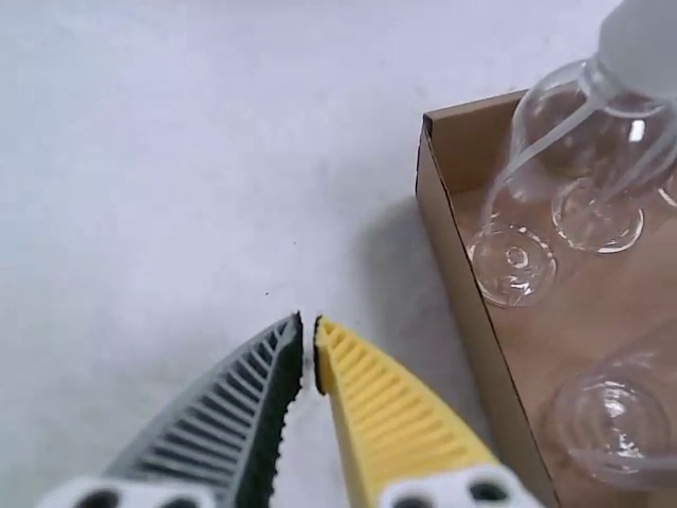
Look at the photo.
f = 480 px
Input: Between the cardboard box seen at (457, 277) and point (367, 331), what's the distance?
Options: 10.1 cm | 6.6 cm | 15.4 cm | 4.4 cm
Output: 4.4 cm
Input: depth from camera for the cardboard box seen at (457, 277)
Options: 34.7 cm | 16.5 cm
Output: 16.5 cm
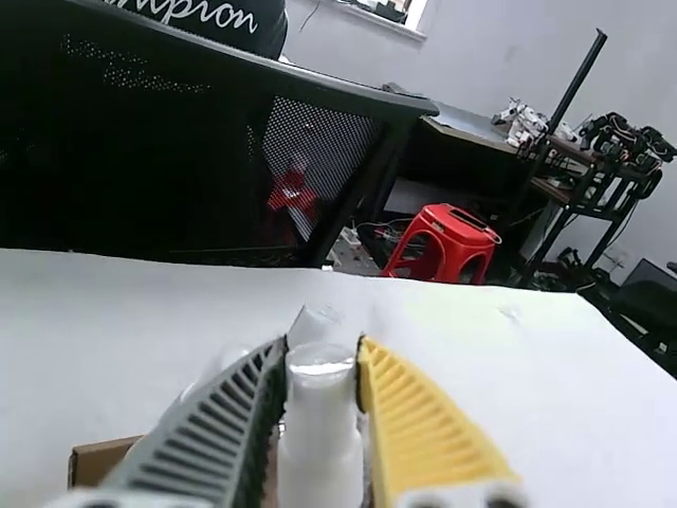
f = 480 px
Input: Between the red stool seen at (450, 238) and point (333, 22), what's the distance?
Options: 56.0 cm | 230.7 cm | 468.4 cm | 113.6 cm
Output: 113.6 cm
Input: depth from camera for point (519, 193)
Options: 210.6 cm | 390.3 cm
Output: 210.6 cm
